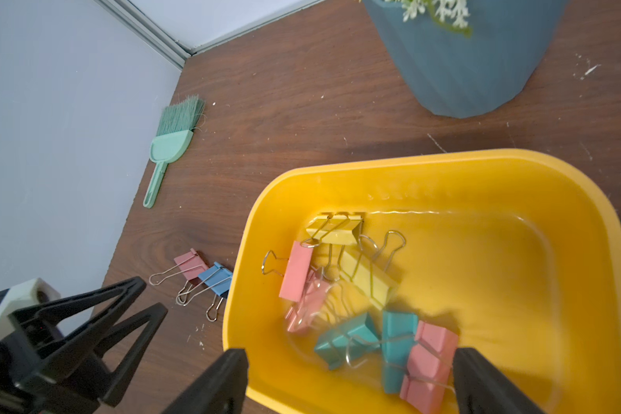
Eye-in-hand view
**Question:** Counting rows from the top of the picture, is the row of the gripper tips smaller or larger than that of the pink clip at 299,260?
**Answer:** larger

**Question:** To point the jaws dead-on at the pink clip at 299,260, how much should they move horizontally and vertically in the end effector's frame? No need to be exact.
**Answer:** 0.04 m left, 0.06 m down

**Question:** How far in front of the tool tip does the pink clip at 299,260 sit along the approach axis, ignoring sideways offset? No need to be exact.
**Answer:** ~0.15 m

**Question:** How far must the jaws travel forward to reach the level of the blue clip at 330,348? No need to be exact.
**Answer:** ~0.09 m

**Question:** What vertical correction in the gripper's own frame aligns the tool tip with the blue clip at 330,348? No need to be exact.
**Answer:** 0.10 m down

